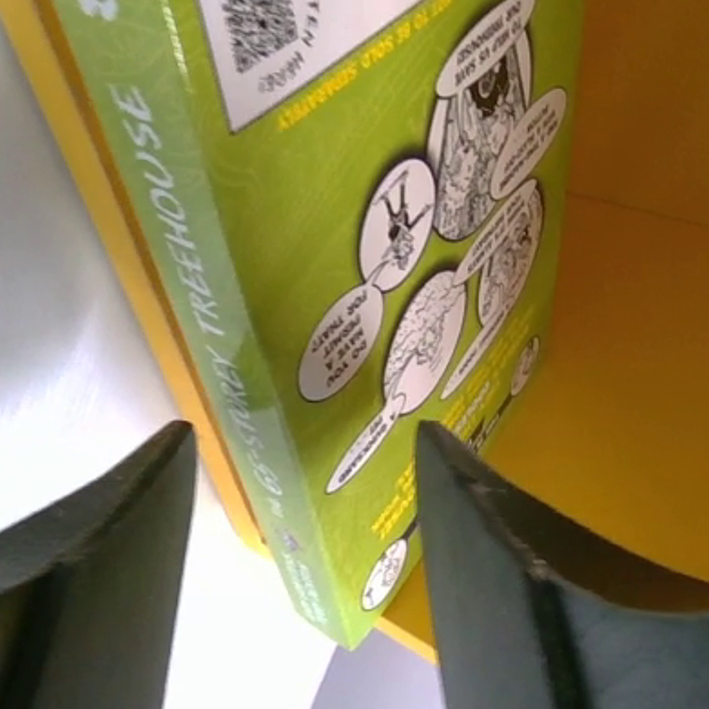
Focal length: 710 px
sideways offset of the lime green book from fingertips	right: 0.5 cm
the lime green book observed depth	11.0 cm
